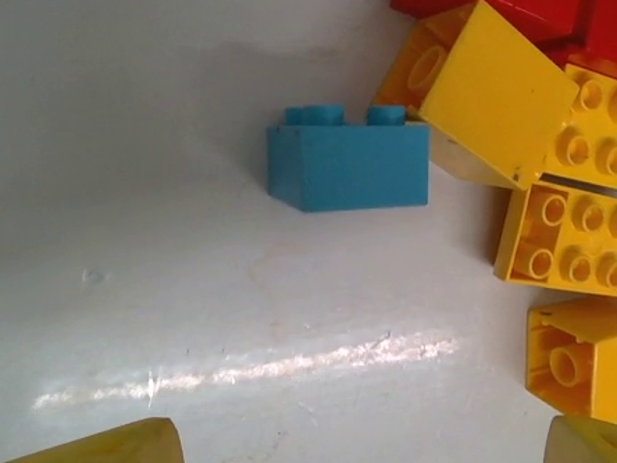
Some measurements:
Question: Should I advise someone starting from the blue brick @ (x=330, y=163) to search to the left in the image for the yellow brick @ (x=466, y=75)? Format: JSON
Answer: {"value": "no"}

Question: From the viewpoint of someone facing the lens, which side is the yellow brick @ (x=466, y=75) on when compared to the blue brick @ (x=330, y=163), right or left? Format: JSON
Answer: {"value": "left"}

